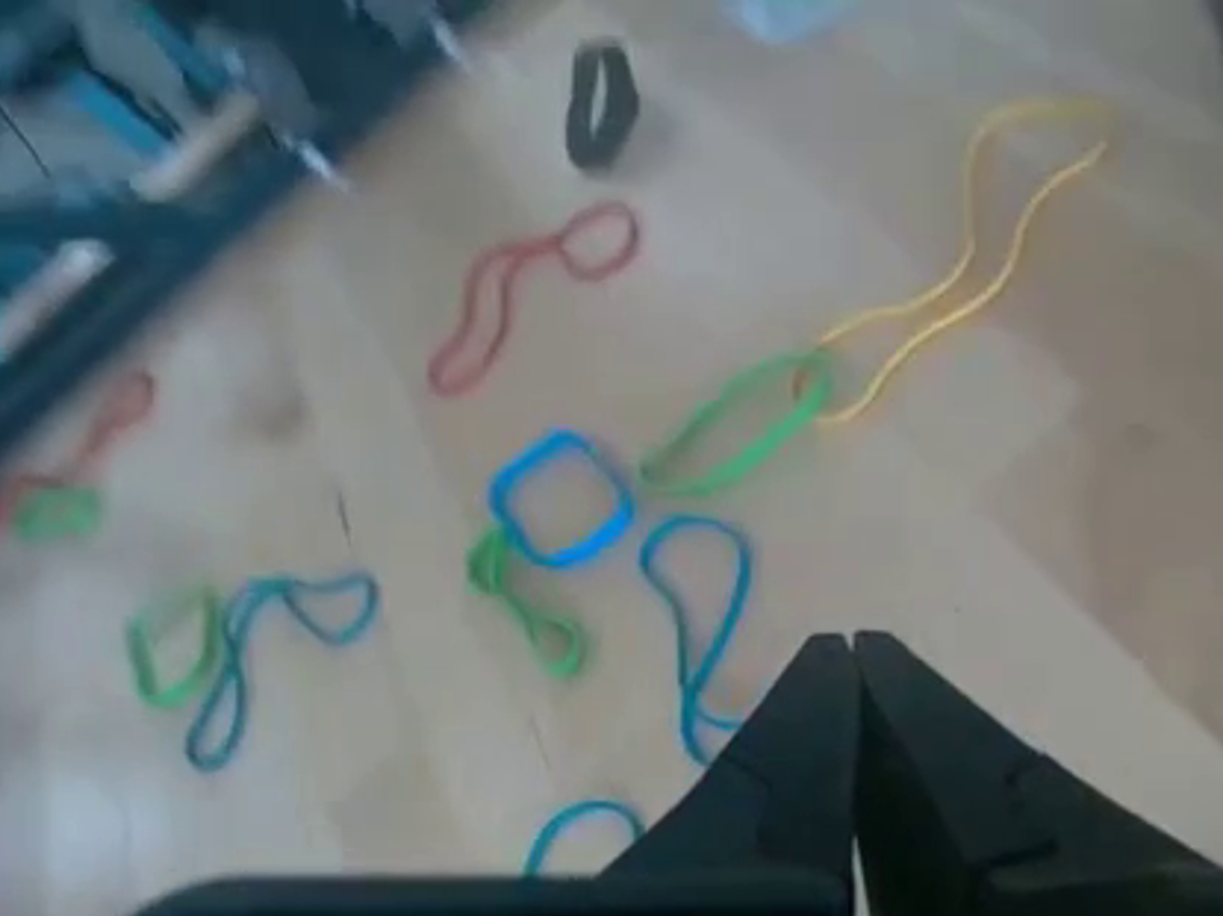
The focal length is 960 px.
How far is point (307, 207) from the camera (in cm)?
56.4
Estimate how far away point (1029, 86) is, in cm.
33.9
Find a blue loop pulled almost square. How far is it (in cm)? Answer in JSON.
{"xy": [561, 440], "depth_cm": 36.9}
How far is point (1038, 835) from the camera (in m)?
0.06
